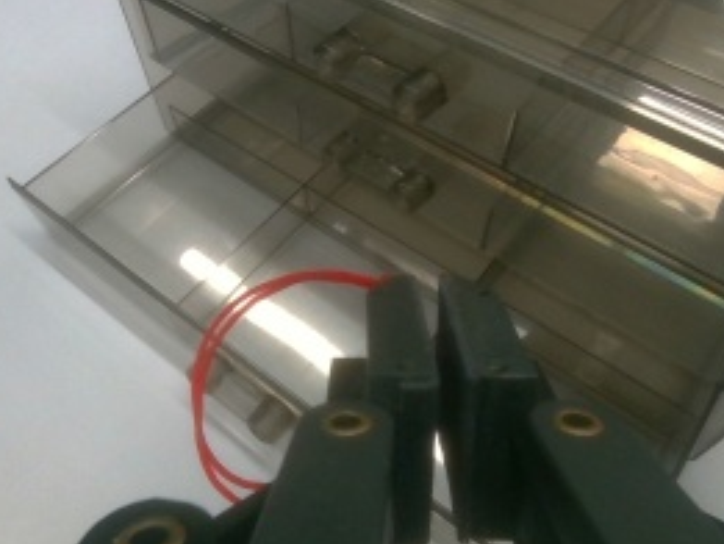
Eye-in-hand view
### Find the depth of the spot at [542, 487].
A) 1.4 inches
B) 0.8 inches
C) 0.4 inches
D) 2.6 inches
D) 2.6 inches

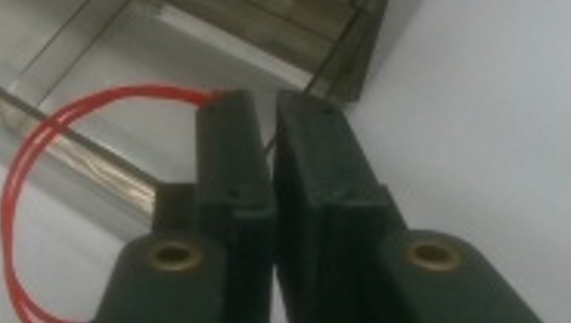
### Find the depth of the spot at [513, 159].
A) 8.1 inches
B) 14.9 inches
A) 8.1 inches

